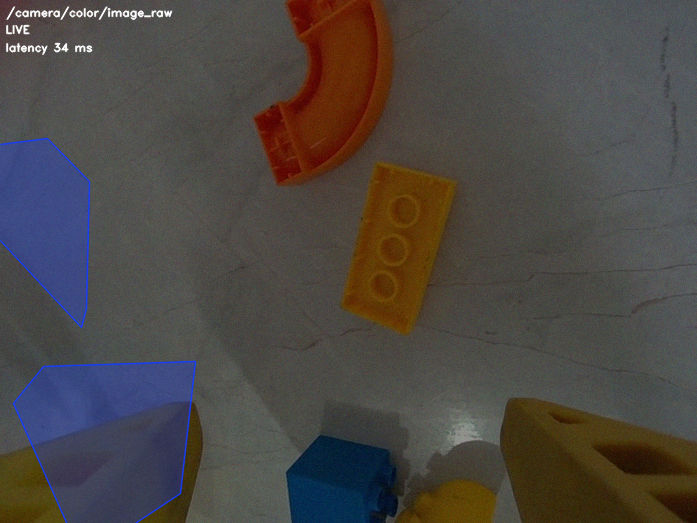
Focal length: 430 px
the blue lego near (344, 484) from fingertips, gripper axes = Left by 1 mm, down by 93 mm, forward by 54 mm
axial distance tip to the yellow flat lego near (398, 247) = 91 mm
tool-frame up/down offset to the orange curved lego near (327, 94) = Up by 57 mm
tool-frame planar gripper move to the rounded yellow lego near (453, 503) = Right by 44 mm, down by 95 mm
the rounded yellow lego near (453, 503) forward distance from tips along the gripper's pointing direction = 46 mm
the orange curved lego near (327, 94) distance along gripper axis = 116 mm
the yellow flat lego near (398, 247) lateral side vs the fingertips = Right
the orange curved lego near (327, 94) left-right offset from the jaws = Left by 9 mm
